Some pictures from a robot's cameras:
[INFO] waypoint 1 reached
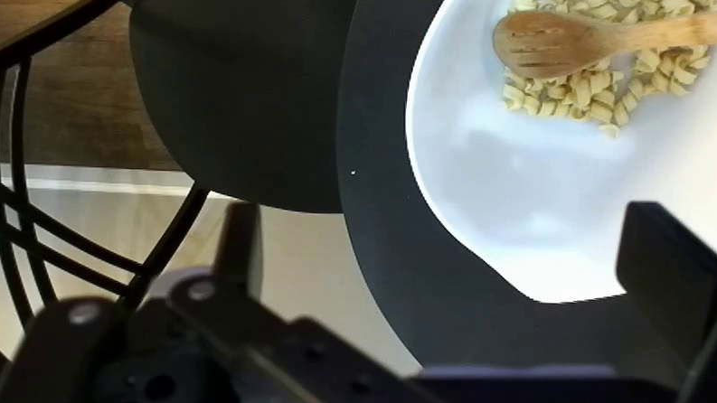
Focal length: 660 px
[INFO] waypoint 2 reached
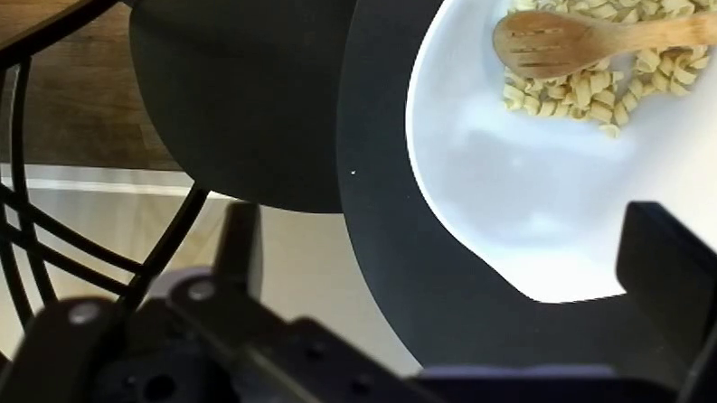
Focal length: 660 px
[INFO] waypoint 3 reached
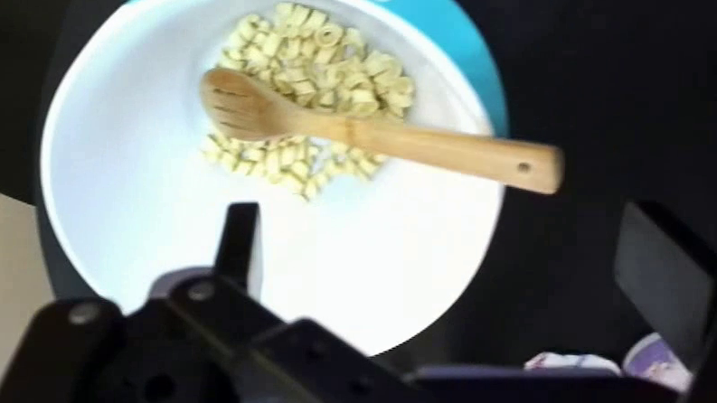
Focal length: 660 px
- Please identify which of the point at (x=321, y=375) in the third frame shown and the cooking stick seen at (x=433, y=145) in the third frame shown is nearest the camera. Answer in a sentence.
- Comparing how far the point at (x=321, y=375) in the third frame shown and the cooking stick seen at (x=433, y=145) in the third frame shown are from the camera, the nearer is the point at (x=321, y=375) in the third frame shown.
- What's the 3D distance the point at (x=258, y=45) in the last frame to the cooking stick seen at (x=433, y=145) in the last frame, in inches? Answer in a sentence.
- The Euclidean distance from the point at (x=258, y=45) in the last frame to the cooking stick seen at (x=433, y=145) in the last frame measures 7.3 in.
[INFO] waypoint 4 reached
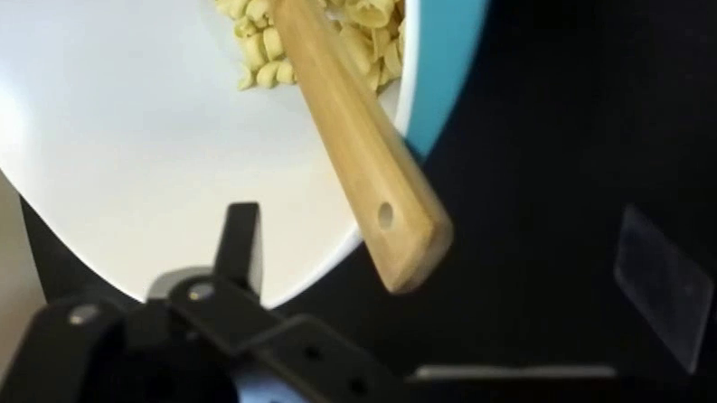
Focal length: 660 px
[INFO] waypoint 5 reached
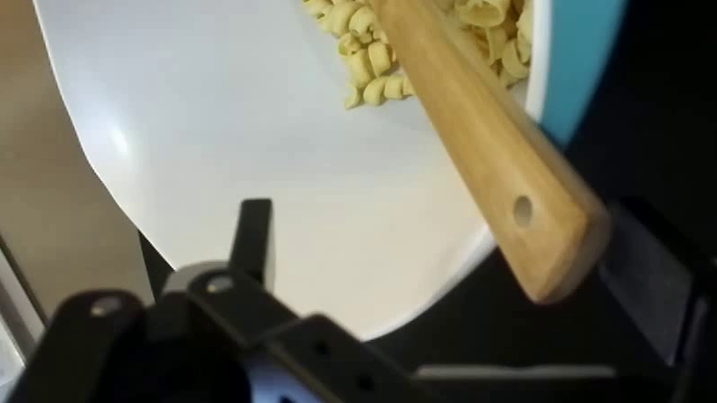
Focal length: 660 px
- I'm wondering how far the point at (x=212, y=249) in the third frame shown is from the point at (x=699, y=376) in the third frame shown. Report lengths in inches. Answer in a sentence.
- The distance separating the point at (x=699, y=376) in the third frame shown and the point at (x=212, y=249) in the third frame shown is roughly 18.6 in.
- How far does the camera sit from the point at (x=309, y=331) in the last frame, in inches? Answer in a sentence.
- The scene depth at the point at (x=309, y=331) in the last frame is 3.8 in.
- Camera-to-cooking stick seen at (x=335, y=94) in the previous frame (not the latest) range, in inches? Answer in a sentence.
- The z-distance from the camera to the cooking stick seen at (x=335, y=94) in the previous frame (not the latest) is 8.1 in.
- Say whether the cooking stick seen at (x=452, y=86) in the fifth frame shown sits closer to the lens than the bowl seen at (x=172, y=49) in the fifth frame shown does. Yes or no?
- yes
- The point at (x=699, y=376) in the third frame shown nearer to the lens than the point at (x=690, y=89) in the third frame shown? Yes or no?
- yes
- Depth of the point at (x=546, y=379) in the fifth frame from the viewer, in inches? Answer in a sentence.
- The distance from the camera to the point at (x=546, y=379) in the fifth frame is 3.9 in.
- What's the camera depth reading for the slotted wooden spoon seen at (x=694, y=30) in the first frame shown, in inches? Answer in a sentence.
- The scene depth at the slotted wooden spoon seen at (x=694, y=30) in the first frame shown is 17.0 in.
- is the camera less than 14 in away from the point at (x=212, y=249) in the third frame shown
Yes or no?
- no
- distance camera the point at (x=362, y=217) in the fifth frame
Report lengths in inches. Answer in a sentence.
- The range from the camera to the point at (x=362, y=217) in the fifth frame is 13.7 in.
